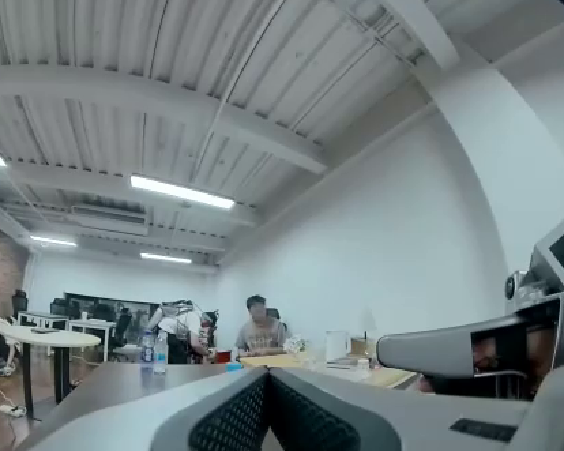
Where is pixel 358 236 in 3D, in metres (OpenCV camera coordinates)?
(0.801, 0.099, 2.074)

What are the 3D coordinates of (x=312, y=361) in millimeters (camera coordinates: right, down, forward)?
(161, 670, 870)

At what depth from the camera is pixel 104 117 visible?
182.2 centimetres

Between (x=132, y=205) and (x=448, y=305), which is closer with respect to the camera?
(x=448, y=305)

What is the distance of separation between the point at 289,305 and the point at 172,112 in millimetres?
2677

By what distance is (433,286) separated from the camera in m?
1.332

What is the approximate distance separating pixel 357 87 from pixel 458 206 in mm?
1484

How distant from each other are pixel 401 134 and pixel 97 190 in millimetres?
4045

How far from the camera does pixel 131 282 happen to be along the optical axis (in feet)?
14.103

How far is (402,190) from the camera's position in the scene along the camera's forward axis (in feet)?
5.828

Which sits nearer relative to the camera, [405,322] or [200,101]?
[405,322]

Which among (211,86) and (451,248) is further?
(211,86)

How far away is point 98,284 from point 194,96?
4924 mm

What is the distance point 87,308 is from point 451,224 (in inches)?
268.02

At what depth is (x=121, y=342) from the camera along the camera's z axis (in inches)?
122.12

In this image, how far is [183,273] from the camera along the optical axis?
5.088 meters

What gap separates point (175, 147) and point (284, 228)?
6.457 feet

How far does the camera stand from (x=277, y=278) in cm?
311.3

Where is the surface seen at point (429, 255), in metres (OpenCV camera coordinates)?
(1.178, 0.201, 1.432)

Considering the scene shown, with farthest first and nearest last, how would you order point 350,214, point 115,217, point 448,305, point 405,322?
point 115,217, point 350,214, point 405,322, point 448,305

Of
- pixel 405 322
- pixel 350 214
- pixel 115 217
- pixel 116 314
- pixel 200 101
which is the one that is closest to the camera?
pixel 405 322

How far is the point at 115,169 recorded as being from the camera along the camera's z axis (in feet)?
8.530

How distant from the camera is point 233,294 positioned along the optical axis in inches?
172.37
